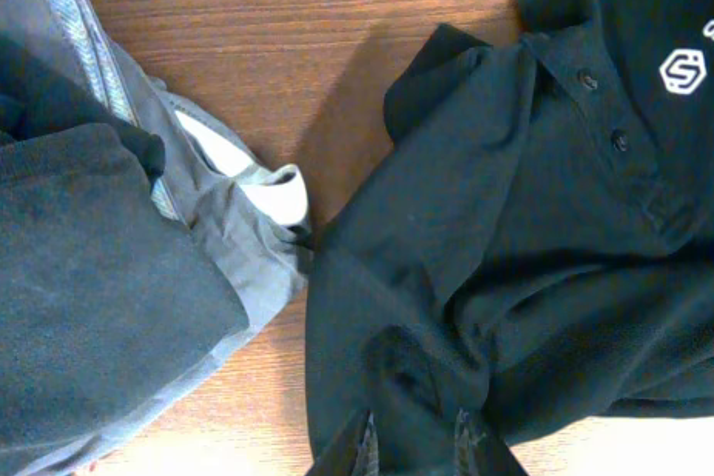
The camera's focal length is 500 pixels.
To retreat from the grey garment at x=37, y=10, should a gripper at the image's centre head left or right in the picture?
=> Right
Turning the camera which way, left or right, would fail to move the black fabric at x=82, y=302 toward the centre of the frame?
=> Right
